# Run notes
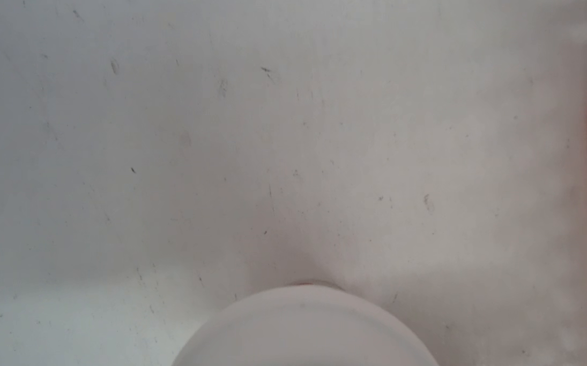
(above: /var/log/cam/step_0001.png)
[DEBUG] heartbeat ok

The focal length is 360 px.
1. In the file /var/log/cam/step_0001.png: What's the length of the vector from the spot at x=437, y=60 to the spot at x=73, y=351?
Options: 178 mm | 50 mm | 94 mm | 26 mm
178 mm
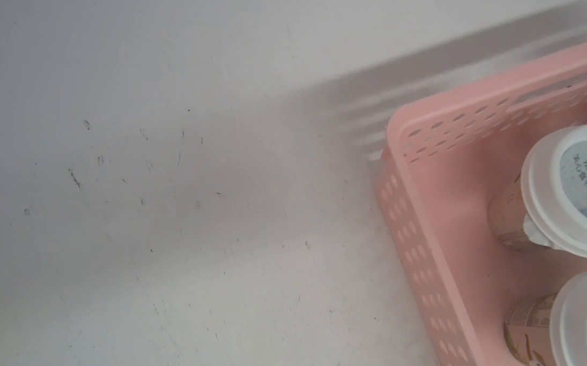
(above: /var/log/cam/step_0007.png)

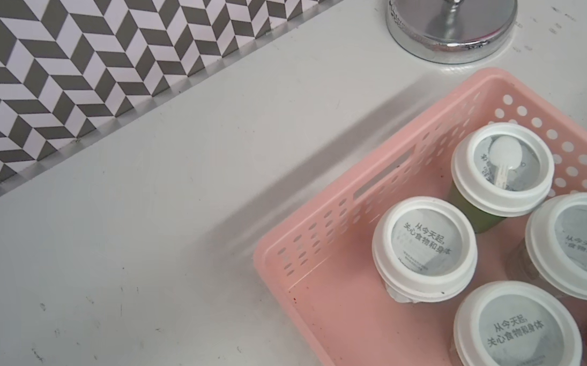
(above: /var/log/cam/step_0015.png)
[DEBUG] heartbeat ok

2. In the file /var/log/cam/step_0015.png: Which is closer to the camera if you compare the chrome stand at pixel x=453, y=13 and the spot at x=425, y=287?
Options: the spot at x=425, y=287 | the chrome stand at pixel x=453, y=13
the spot at x=425, y=287
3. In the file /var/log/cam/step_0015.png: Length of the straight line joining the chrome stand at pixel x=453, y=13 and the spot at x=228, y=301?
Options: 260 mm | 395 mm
395 mm
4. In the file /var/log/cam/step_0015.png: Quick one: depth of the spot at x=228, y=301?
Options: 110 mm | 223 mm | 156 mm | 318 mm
318 mm
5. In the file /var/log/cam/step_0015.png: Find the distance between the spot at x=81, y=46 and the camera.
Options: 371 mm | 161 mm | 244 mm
371 mm
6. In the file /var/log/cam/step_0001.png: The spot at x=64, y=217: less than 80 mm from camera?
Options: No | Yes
No
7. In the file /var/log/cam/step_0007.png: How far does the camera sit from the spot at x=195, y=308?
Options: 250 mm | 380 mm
250 mm
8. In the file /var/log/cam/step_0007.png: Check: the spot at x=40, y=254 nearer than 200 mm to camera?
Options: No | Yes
No
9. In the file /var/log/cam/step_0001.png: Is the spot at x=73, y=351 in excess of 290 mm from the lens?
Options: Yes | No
No
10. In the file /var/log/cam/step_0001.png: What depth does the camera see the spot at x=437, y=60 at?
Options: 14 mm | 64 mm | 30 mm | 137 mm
137 mm
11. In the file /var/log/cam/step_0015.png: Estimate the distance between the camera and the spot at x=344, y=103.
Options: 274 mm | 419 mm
419 mm
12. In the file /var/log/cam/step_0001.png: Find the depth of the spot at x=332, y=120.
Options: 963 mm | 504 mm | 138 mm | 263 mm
138 mm
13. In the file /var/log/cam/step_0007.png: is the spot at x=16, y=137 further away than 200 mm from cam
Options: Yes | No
Yes
